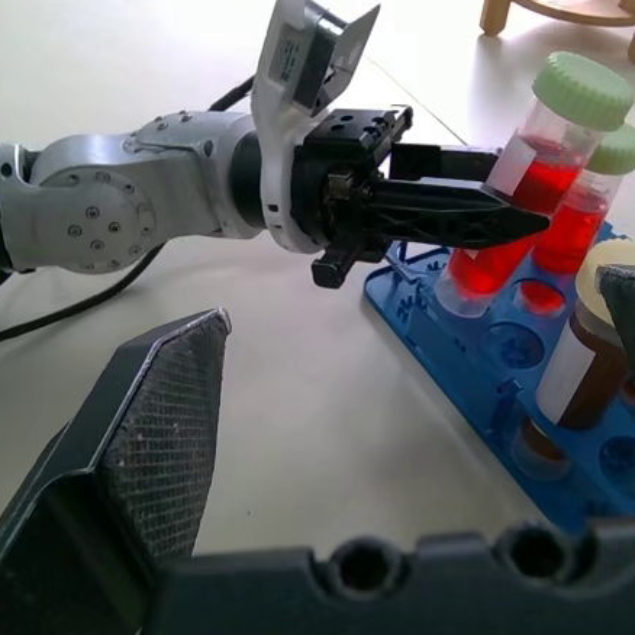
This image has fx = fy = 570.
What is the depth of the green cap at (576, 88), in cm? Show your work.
Real size ≈ 3.4 cm
Edge pixels: (541, 70), (626, 113)
Size in the image = sqrt((626 - 541)^2 + (113 - 70)^2) = 95 px
Distance from the camera = focal length * real size / size in the image = 570 * 3.4 / 95 = 20.4 cm
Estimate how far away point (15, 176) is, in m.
0.23
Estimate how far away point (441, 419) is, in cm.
27.4
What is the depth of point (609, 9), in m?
0.60
